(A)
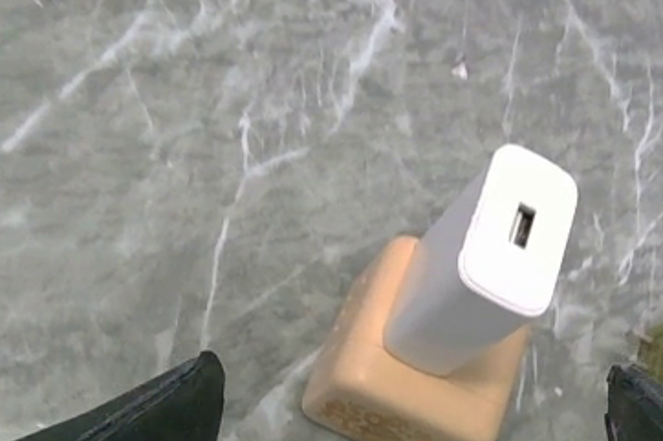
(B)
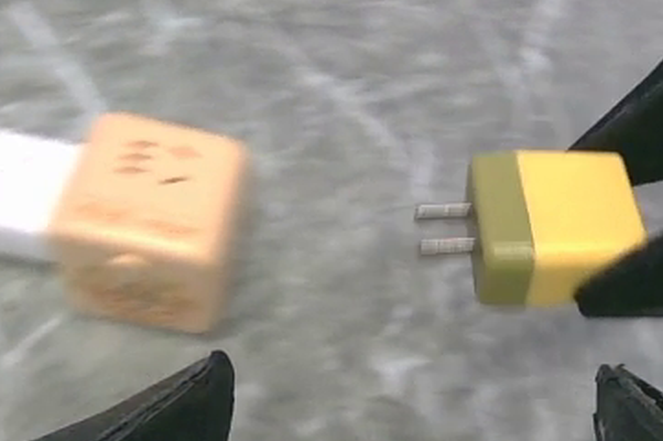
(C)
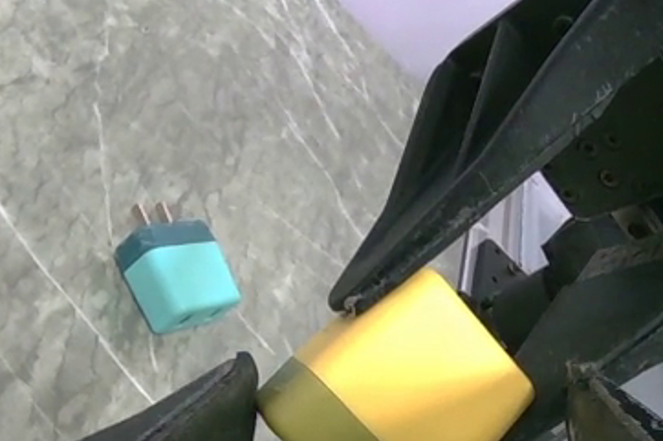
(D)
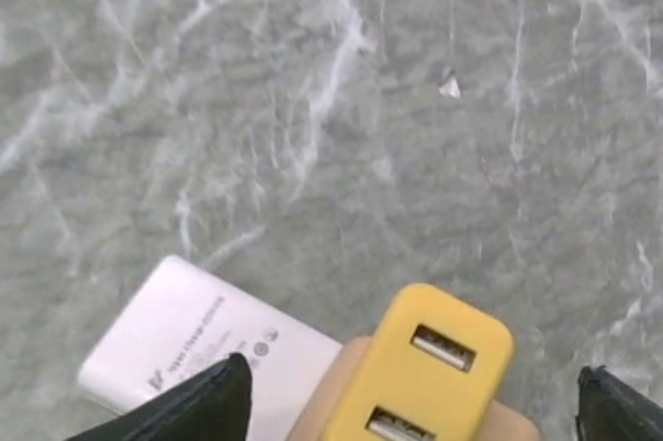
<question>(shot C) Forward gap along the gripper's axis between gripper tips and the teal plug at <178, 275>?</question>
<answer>5.0 inches</answer>
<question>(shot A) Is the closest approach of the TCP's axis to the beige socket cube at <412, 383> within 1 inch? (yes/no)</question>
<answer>No</answer>
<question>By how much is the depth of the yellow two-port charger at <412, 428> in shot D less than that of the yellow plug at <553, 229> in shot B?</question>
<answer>2.3 inches</answer>
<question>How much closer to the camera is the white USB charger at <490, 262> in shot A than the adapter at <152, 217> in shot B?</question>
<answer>2.7 inches</answer>
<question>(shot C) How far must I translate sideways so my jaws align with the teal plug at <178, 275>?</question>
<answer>Left by 4.4 inches</answer>
